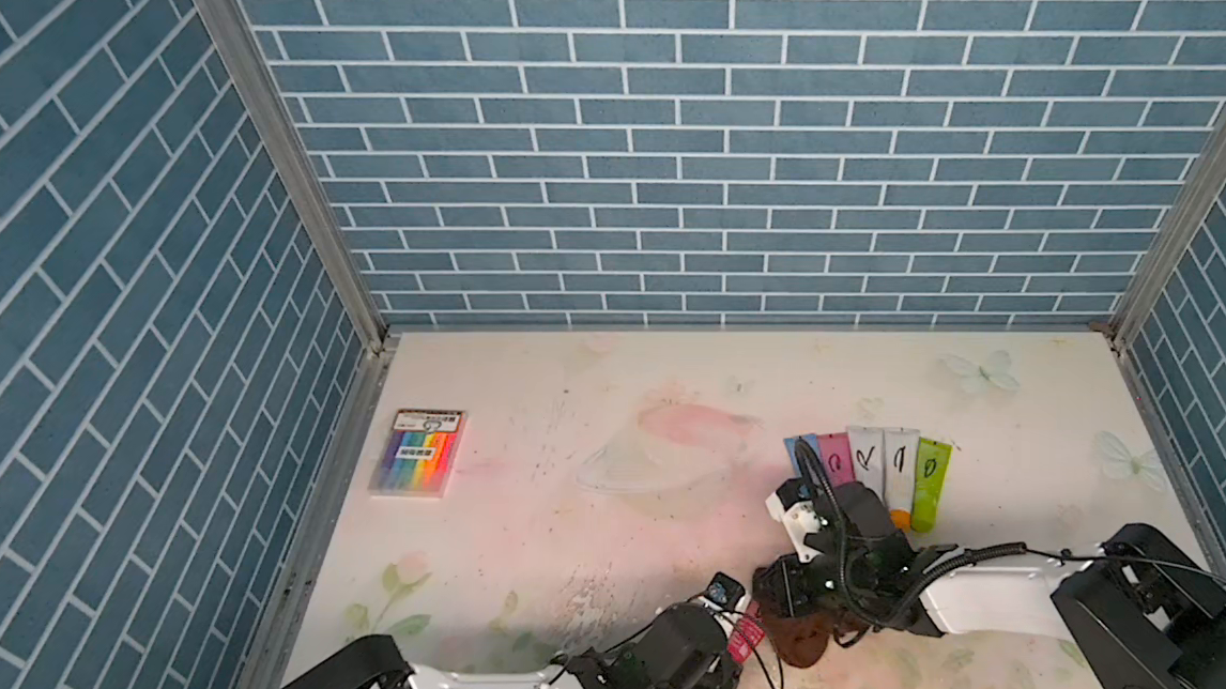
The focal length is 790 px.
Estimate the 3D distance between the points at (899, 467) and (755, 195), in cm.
41.7
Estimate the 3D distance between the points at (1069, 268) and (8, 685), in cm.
130.2
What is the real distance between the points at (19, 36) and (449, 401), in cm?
60.6
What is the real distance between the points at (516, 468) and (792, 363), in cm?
43.5
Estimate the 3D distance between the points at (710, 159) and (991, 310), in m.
0.53
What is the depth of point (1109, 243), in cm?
115.0
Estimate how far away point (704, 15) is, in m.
0.89
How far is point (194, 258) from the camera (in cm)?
84.7
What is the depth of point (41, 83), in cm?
64.9
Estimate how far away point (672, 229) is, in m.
1.12
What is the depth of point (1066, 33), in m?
0.92
